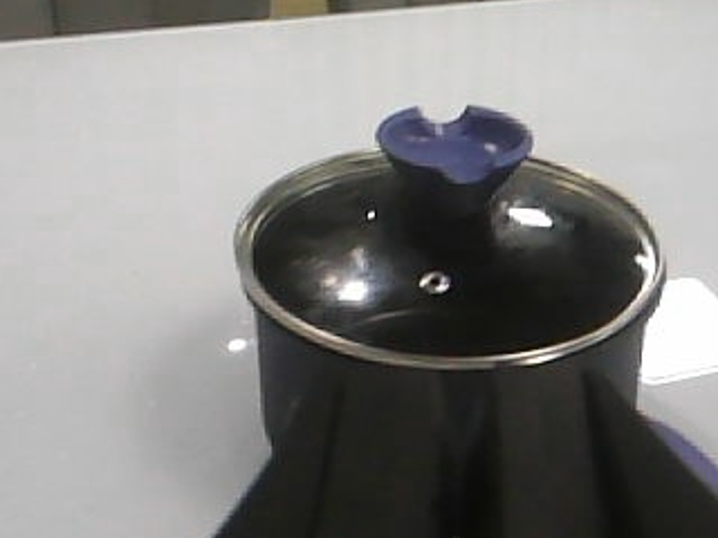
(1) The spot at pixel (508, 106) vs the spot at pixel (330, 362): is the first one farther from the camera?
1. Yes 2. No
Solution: 1
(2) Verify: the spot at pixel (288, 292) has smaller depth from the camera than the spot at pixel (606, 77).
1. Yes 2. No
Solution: 1
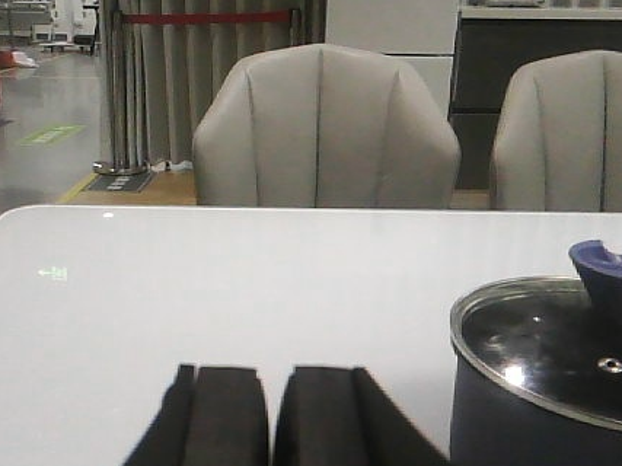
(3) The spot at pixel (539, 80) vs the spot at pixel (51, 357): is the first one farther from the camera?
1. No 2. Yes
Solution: 2
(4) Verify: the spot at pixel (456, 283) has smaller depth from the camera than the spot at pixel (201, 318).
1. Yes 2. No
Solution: 2
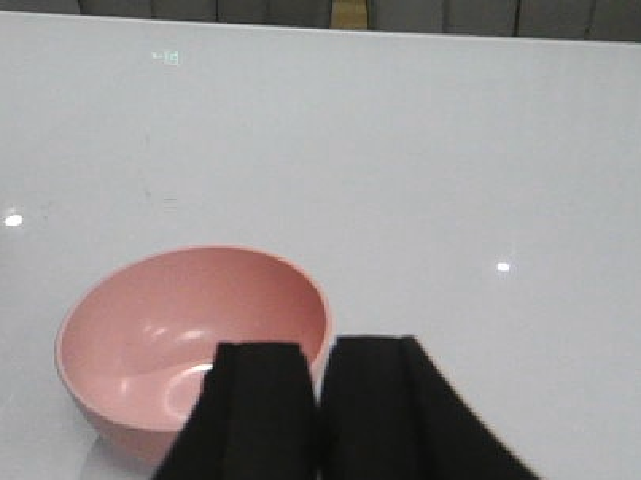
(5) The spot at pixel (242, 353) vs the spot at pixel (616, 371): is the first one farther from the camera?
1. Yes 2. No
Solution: 2
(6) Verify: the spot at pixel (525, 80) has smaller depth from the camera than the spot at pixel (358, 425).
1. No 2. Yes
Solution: 1
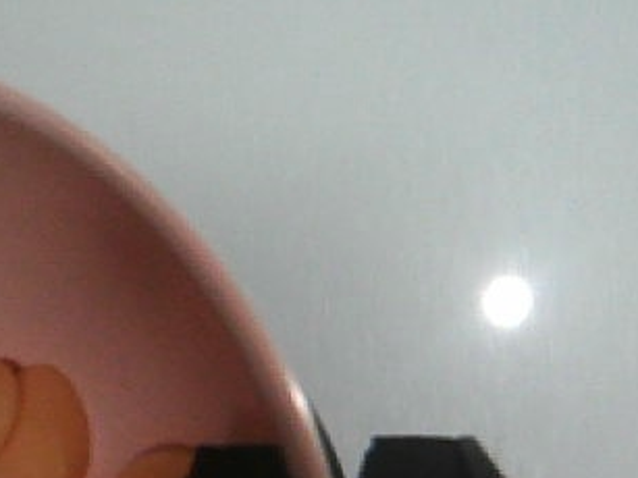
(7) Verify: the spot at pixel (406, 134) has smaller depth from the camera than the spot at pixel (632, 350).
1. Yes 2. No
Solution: 2
